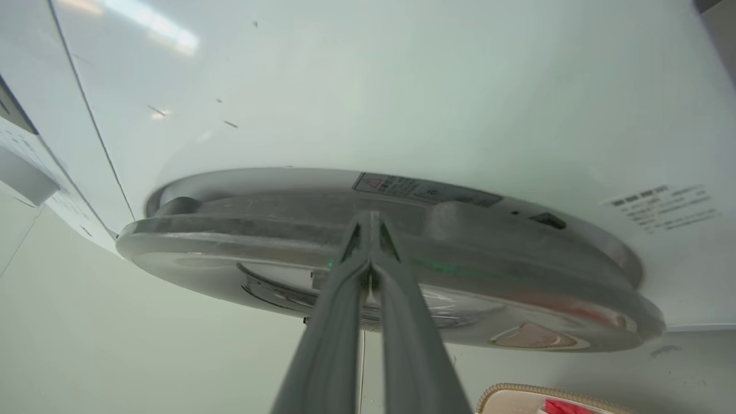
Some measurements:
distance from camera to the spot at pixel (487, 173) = 11.3 cm.
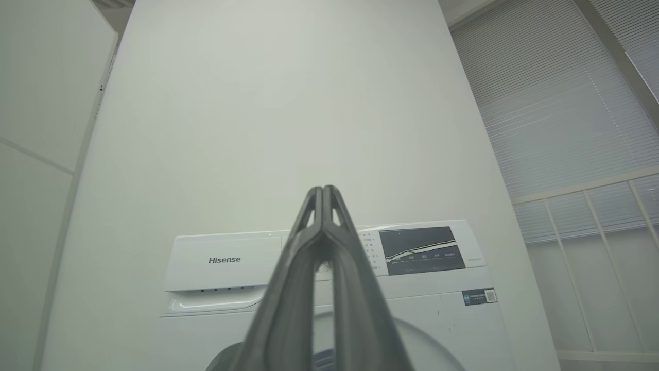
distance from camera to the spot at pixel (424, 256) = 50.0 cm.
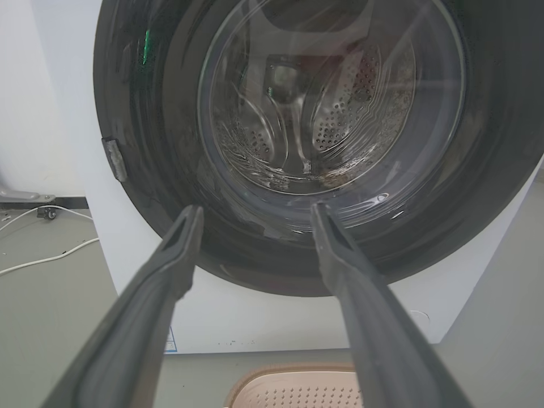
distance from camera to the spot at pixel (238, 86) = 32.1 cm.
